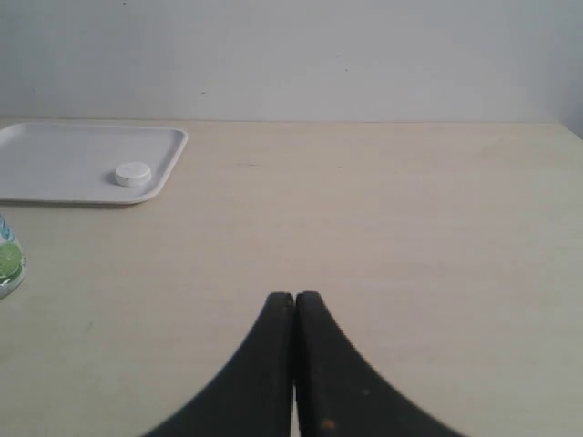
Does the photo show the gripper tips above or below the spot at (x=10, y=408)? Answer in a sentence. In the photo, the gripper tips are above the spot at (x=10, y=408).
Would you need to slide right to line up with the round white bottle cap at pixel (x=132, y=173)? No.
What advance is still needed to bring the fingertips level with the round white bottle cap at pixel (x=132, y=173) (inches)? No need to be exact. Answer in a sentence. The gripper's remaining advance to be level with the round white bottle cap at pixel (x=132, y=173) is 16 in.
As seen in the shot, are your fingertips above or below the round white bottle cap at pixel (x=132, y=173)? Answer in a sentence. The fingertips appear below the round white bottle cap at pixel (x=132, y=173) in the shot.
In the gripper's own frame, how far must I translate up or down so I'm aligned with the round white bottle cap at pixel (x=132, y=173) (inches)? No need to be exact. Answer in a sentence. The up/down offset of the round white bottle cap at pixel (x=132, y=173) from the tool axis, in the tool frame, is 3 in down.
